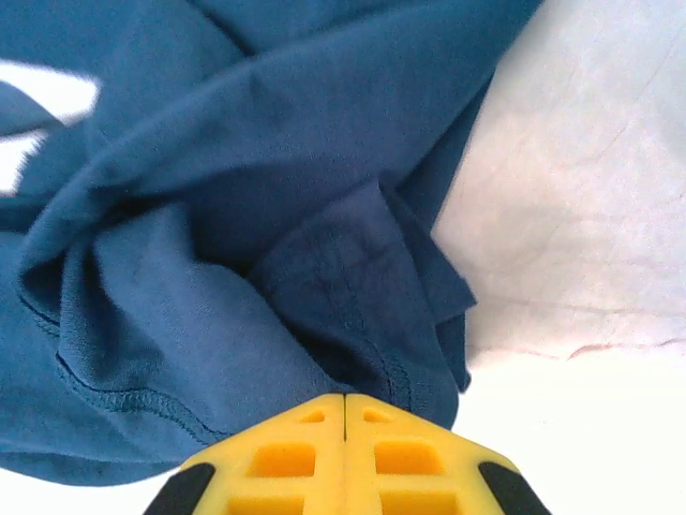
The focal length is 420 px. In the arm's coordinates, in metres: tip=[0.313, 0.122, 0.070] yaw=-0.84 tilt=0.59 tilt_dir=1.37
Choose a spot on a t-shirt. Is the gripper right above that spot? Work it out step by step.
T-shirt: pixel (214, 215)
Where the gripper would land: (381, 384)
Offset right in the picture: about -0.061 m
Offset up in the picture: about 0.052 m
Picture right, in the arm's axes = (cos(yaw), sin(yaw)) = (cos(-0.84), sin(-0.84)) = (0.667, -0.745)
Picture up, in the arm's axes = (-sin(yaw), cos(yaw)) = (0.745, 0.667)
Move = offset right * picture right + offset up * picture up = -0.061 * (0.667, -0.745) + 0.052 * (0.745, 0.667) = (-0.002, 0.080) m
Goal = tip + move = (0.313, 0.122) + (-0.002, 0.080) = (0.311, 0.202) m
Distance to move = sqrt((-0.002)^2 + 0.080^2) = 0.080 m
Lined up (within 0.02 m)? 0.080 >= 0.02, so no
